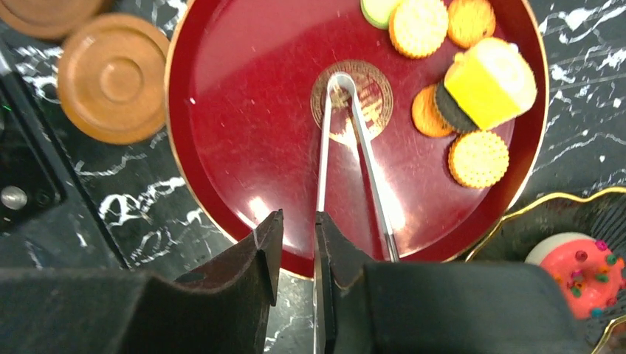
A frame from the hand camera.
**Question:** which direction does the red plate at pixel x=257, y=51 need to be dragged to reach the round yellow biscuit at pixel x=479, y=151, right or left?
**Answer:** right

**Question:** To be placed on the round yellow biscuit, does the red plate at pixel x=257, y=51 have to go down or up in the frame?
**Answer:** down

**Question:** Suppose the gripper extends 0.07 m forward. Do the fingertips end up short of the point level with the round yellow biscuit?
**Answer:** yes

